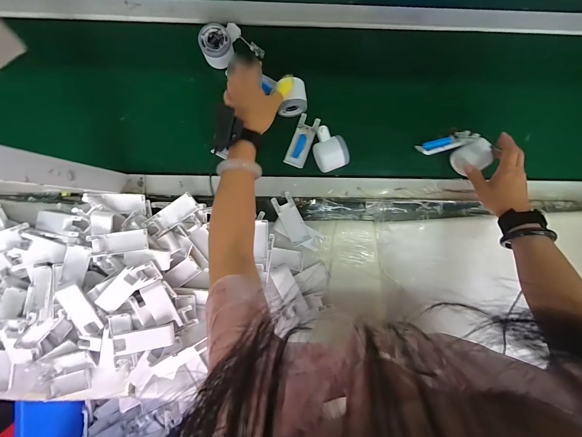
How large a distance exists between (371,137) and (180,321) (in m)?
0.628

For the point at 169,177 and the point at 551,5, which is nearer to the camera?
the point at 169,177

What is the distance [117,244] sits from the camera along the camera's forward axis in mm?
486

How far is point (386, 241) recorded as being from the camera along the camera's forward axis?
0.546 m

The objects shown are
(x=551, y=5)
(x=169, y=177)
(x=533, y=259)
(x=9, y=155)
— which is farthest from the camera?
(x=551, y=5)

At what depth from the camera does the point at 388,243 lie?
548 mm

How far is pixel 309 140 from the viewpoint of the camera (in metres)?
0.533

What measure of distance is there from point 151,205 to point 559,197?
2.760 ft

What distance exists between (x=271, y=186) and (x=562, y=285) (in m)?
0.486

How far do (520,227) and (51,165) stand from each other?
2.303 ft

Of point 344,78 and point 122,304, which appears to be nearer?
point 122,304

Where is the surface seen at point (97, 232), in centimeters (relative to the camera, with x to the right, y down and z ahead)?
(-35.3, 2.6, 48.6)

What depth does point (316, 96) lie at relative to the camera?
76.1 centimetres

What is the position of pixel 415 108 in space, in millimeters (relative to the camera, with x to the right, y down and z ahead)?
(284, -251, 608)

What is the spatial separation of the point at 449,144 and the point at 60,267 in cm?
77.0

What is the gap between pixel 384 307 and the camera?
0.567 metres

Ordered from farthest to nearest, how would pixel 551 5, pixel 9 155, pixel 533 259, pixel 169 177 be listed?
pixel 551 5
pixel 169 177
pixel 533 259
pixel 9 155

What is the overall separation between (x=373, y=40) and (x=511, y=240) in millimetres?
525

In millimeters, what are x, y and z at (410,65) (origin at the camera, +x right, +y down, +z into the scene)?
(267, -342, 595)

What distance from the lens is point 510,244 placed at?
0.452m

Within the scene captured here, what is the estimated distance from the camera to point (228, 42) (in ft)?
1.609

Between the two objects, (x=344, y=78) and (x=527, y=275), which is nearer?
(x=527, y=275)

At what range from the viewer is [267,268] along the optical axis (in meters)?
0.523
